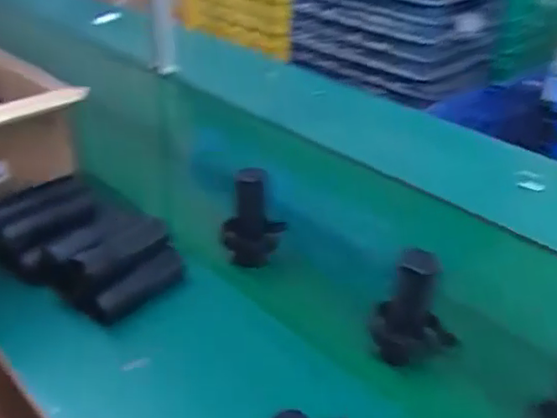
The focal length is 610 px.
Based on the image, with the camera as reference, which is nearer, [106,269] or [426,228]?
[106,269]

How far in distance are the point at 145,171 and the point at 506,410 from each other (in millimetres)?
1232

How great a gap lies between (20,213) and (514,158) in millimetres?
1044

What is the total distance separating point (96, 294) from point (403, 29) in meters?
1.59

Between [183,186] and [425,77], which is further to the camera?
[425,77]

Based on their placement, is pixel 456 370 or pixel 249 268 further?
pixel 249 268

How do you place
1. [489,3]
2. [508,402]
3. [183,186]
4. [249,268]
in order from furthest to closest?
[489,3]
[183,186]
[249,268]
[508,402]

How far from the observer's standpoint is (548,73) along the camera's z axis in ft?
8.07

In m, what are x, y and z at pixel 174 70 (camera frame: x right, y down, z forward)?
(-0.329, -0.434, 1.901)

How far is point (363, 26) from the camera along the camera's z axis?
2205mm

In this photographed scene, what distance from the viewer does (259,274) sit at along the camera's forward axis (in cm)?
106.5

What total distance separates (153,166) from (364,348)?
1040 millimetres

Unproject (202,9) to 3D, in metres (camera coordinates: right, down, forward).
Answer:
(-0.331, -0.867, 2.637)

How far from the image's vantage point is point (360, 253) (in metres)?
1.02

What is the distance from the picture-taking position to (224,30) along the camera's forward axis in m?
2.67

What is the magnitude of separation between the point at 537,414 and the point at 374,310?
0.818 feet

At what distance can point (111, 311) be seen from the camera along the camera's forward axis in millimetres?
908

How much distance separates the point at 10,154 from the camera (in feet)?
3.99

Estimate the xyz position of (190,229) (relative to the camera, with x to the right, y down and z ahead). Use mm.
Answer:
(-262, 61, 1791)

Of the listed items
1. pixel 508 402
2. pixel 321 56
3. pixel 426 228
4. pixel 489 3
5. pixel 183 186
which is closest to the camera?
pixel 508 402

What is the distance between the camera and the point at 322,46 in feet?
7.77

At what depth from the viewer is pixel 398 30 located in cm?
214.0

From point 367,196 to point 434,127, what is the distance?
0.780 ft
